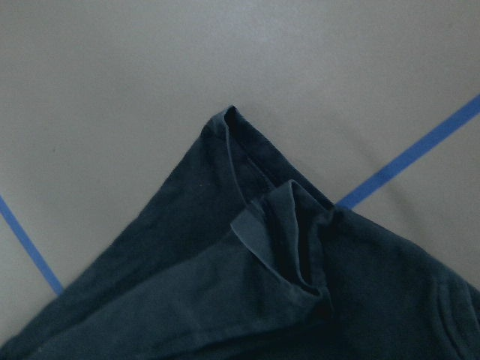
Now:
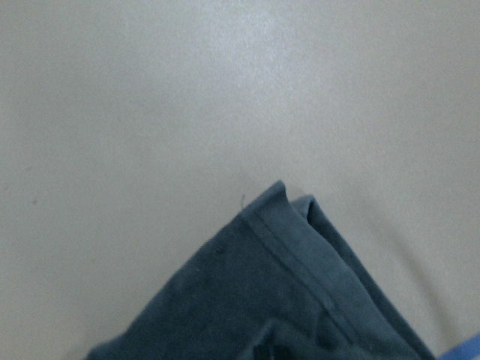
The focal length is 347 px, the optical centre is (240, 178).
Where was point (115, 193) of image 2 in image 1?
[100, 133]
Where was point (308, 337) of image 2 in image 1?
[243, 205]
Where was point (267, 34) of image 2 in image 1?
out of view
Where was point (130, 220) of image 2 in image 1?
[113, 150]
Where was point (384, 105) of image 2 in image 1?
[280, 25]
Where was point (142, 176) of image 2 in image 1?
[115, 117]
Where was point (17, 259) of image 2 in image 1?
[47, 191]
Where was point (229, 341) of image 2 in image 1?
[192, 218]
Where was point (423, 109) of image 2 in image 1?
[310, 22]
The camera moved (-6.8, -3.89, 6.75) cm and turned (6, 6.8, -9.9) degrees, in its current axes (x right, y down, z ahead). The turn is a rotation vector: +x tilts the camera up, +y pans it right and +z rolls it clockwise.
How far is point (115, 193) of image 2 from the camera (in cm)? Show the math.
Same point in image 1: (100, 133)
Lens distortion: small
Corrected for the turn = (100, 133) rotated by (-6, -6.8, 9.9) degrees = (59, 140)
Shift in x = 59 − 115 = -56 px
Pixels from centre = 59 − 240 = -181 px
Depth = (focal length × move right − pixels from centre × move ahead) ÷ shift = (347 × (-6.8) − (-181) × 6.75) ÷ (-56) = (-2359.6 − (-1221.75)) ÷ (-56) = -1137.85 ÷ (-56) = 20.3 cm
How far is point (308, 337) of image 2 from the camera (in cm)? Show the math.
Same point in image 1: (243, 205)
Lens distortion: small
Corrected for the turn = (243, 205) rotated by (-6, -6.8, 9.9) degrees = (194, 239)
Shift in x = 194 − 308 = -114 px
Pixels from centre = 194 − 240 = -46 px
Depth = (focal length × move right − pixels from centre × move ahead) ÷ shift = (347 × (-6.8) − (-46) × 6.75) ÷ (-114) = (-2359.6 − (-310.5)) ÷ (-114) = -2049.1 ÷ (-114) = 18.0 cm
